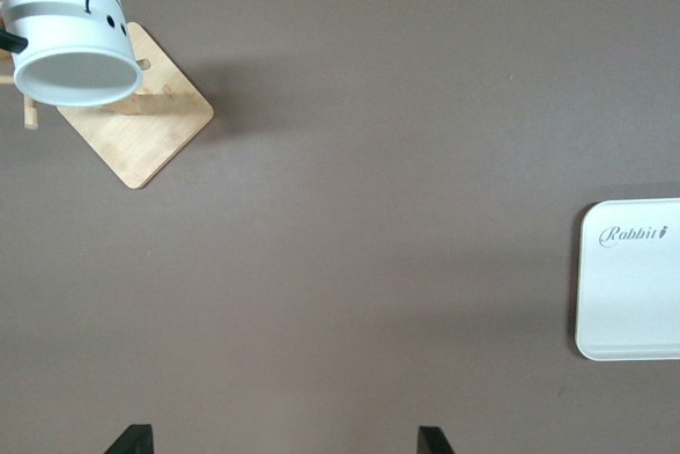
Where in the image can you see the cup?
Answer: (74, 56)
